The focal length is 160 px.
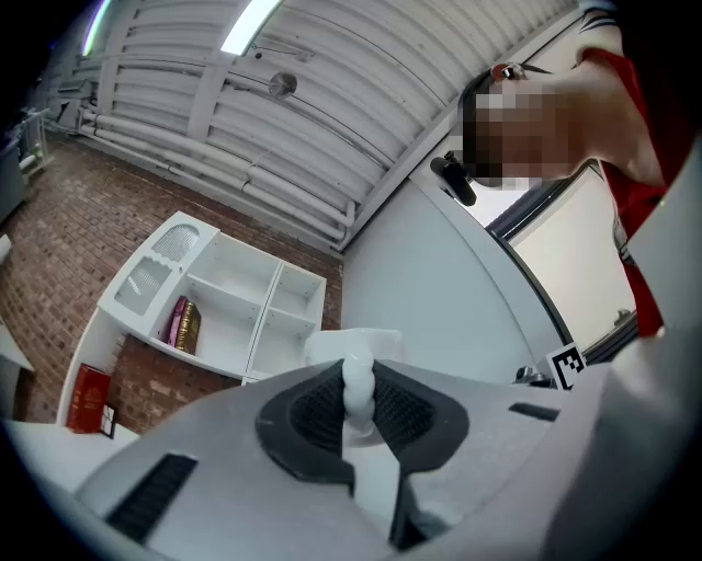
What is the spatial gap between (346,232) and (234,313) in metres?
1.161

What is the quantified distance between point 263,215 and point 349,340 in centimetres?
163.7

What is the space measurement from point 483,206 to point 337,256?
4.603 ft

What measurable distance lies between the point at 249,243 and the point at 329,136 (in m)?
1.168

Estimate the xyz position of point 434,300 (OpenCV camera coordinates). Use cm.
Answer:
(38.4, 9.5, 71.6)

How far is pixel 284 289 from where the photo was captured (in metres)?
1.102

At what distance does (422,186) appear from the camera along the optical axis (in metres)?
1.085

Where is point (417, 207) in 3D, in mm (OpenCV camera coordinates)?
(475, -529, 1100)

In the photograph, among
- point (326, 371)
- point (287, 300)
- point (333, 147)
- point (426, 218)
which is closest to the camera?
point (326, 371)

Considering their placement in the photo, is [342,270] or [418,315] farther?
[342,270]

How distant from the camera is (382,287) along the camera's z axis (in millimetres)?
1089

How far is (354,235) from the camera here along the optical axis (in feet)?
5.738

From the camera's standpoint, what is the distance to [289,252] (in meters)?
1.425

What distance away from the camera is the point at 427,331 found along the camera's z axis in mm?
687

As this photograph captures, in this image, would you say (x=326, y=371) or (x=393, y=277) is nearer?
(x=326, y=371)

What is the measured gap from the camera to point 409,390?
0.068m

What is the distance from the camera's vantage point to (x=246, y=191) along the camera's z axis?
1.136 meters
